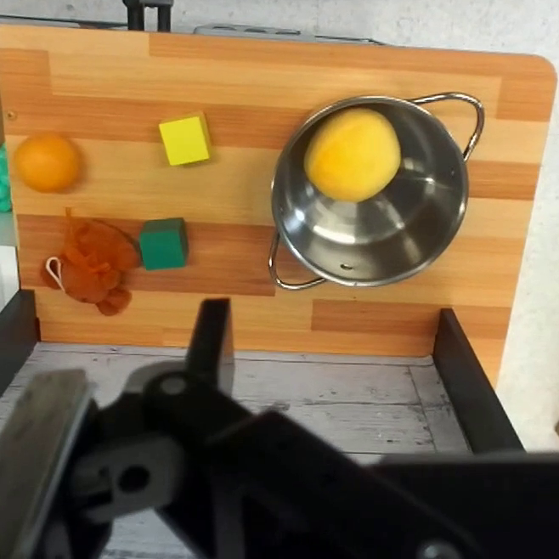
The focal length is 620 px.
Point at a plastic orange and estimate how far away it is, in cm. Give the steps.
Pixel: (47, 163)
Endpoints: (47, 132), (47, 192)
Size in the image = 192 − 132 = 60 px
Real size ≈ 4.0 cm
Depth = focal length × real size / size in the image = 620 × 4.0 / 60 = 41.3 cm
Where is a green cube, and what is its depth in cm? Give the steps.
Pixel: (164, 242)
Endpoints: (161, 220), (165, 269)
Size in the image = √((165 − 161)² + (269 − 220)²) = 49 px
Real size ≈ 3.5 cm
Depth = focal length × real size / size in the image = 620 × 3.5 / 49 = 44.3 cm
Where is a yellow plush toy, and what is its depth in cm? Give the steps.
Pixel: (352, 155)
Endpoints: (319, 190), (388, 121)
Size in the image = √((388 − 319)² + (190 − 121)²) = 98 px
Real size ≈ 6.6 cm
Depth = focal length × real size / size in the image = 620 × 6.6 / 98 = 41.8 cm
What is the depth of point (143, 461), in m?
0.113
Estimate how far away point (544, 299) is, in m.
1.073
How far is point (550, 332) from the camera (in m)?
1.093
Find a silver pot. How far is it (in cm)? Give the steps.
Pixel: (430, 217)
Endpoints: (272, 195), (467, 187)
Size in the image = √((467 − 272)² + (195 − 187)²) = 195 px
Real size ≈ 12.8 cm
Depth = focal length × real size / size in the image = 620 × 12.8 / 195 = 40.7 cm
